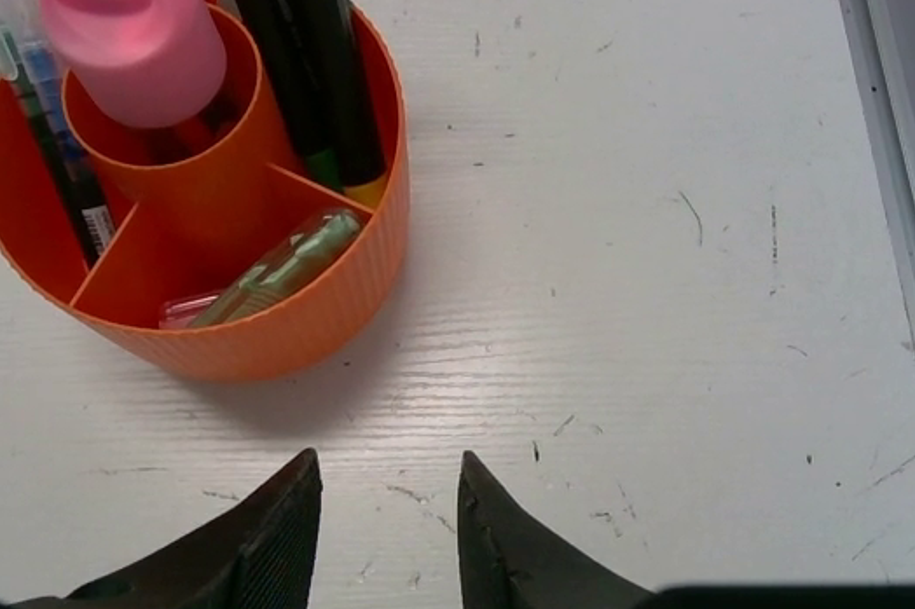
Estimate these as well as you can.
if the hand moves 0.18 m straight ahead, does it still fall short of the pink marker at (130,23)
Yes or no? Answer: No
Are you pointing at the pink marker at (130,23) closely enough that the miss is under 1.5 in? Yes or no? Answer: No
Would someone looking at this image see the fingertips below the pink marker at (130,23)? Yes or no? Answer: Yes
